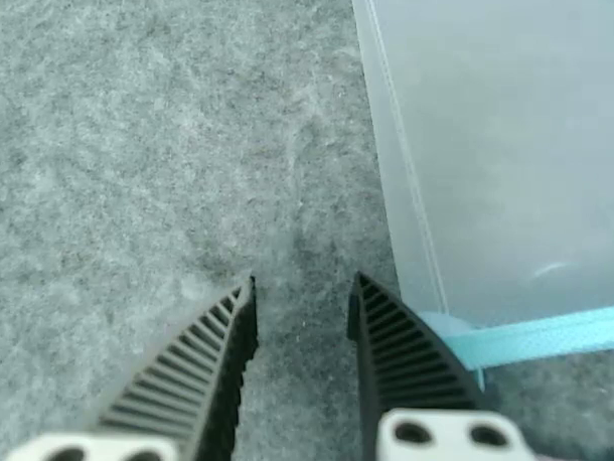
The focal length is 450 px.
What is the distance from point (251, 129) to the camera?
6.70 inches

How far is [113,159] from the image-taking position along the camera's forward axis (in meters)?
0.174

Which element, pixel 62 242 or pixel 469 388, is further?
pixel 62 242

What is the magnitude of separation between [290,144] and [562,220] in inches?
3.78

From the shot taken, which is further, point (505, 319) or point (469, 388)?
point (505, 319)

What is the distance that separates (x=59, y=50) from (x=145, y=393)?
0.526ft

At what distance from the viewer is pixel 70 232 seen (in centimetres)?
16.9

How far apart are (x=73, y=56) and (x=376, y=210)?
13.7 centimetres

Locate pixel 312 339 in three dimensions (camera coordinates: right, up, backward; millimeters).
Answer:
(2, -37, -152)

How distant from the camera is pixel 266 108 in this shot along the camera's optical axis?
0.171 metres

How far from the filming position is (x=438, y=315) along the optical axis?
5.86 inches

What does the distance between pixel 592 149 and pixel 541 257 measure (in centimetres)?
4.1

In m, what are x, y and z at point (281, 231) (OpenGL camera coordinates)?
(-0.009, 0.000, -0.161)

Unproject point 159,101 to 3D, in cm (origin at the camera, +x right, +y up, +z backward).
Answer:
(-5.7, 5.0, -17.7)

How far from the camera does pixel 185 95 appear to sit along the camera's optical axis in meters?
0.176

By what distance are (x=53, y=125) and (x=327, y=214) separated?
114mm

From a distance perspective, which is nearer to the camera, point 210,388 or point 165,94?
point 210,388

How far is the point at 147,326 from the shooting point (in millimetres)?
158

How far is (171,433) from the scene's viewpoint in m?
0.079

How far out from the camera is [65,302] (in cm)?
16.3

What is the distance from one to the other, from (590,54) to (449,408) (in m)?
0.143
